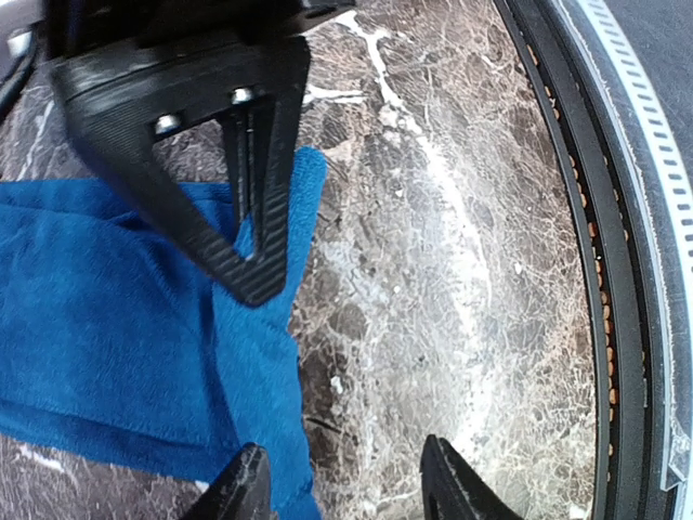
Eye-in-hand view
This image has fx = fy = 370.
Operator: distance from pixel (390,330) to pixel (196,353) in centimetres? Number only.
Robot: 8.8
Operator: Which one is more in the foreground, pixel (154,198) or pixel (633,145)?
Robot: pixel (154,198)
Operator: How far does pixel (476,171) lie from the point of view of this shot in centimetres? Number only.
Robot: 18.2
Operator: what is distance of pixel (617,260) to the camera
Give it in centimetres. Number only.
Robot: 17.1
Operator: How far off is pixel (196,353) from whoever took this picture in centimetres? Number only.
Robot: 15.5
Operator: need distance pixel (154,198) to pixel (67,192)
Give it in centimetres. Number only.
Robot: 14.5
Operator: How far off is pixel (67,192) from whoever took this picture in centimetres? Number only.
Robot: 17.2
